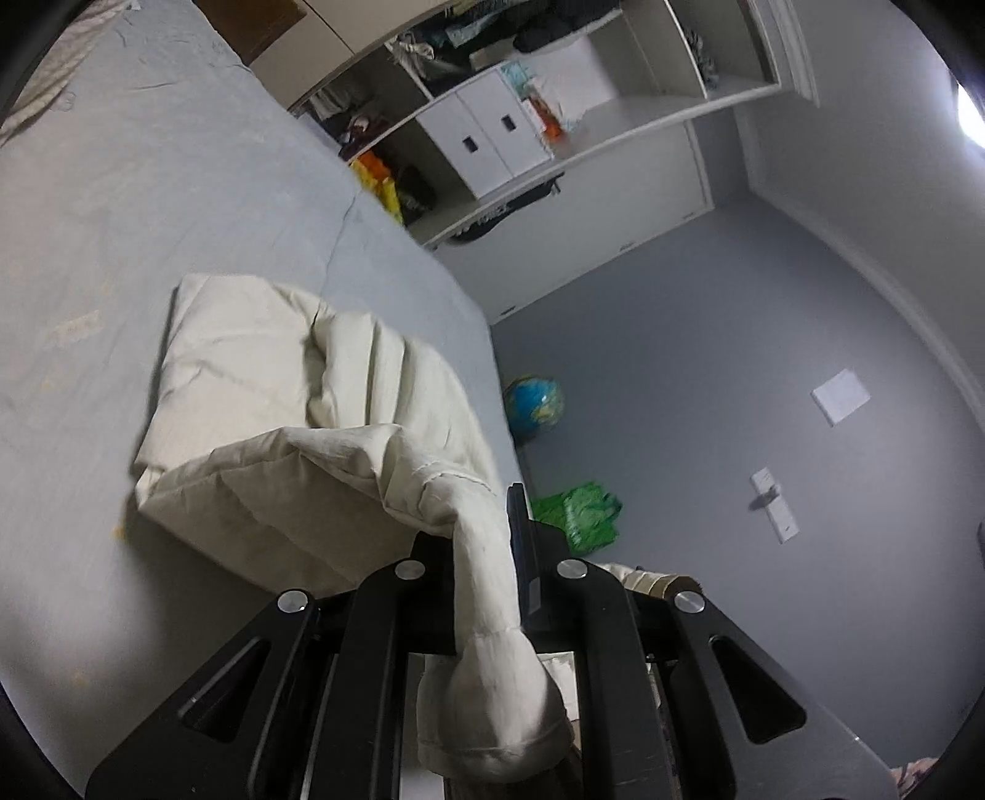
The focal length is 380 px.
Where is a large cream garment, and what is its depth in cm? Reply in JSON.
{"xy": [277, 382], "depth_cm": 29.6}
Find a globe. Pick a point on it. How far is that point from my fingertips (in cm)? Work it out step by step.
Where the fingertips would meet: at (489, 506), depth ≈ 13.1 cm
Globe: at (534, 402), depth ≈ 172.2 cm
Forward = object depth - fingertip depth = 172.2 - 13.1 = 159.1 cm
Right of the fingertips ≈ 20.3 cm
Down from the fingertips ≈ -6.0 cm
Straight-line distance = sqrt(forward^2 + right^2 + down^2) = sqrt(159.1^2 + 20.3^2 + (-6.0)^2) = 160.5 cm
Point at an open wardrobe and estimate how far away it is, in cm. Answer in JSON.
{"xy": [493, 124], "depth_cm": 121.1}
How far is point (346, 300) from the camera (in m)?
0.54
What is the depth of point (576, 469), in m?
1.76
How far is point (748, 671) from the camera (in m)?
0.04
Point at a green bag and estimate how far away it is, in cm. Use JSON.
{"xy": [579, 514], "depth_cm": 154.3}
